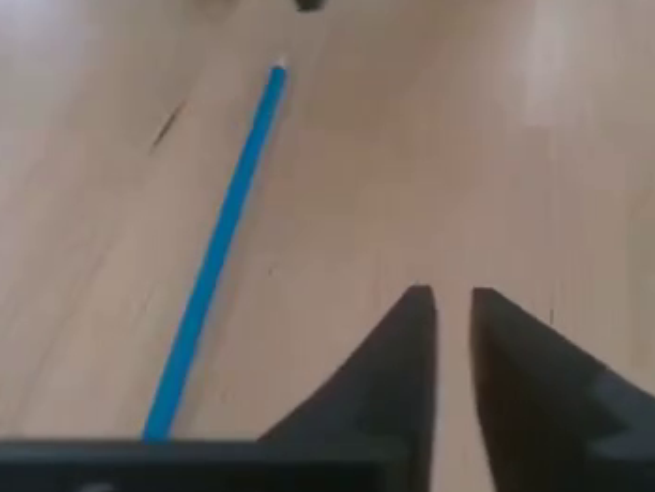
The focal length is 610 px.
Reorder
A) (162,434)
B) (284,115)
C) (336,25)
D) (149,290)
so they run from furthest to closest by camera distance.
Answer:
(336,25) > (284,115) > (149,290) > (162,434)

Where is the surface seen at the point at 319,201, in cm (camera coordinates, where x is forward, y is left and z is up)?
(23.7, 0.2, 1.7)

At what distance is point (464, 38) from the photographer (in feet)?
0.92

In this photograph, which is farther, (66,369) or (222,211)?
(222,211)

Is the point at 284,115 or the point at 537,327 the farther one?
the point at 284,115

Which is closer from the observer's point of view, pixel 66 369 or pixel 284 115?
pixel 66 369

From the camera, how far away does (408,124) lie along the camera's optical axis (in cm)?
25.5

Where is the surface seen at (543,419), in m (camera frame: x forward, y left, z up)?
(0.068, -0.025, -0.020)

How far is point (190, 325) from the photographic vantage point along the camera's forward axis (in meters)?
0.21

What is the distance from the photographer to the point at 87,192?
24.0 centimetres

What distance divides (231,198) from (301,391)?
0.08 metres

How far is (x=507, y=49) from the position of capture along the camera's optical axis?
0.28m

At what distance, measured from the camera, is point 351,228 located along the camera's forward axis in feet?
0.76

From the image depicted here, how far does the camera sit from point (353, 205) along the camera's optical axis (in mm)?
236

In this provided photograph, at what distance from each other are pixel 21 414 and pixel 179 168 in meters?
0.10

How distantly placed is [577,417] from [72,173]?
0.23m

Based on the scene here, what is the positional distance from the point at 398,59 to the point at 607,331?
0.15m

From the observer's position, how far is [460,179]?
242mm

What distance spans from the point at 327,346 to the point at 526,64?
161mm

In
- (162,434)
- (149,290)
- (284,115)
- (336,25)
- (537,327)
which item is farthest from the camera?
(336,25)

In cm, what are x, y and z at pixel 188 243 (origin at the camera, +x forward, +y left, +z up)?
(22.9, 5.0, 0.1)

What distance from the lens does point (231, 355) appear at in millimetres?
209

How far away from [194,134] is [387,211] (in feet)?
0.28
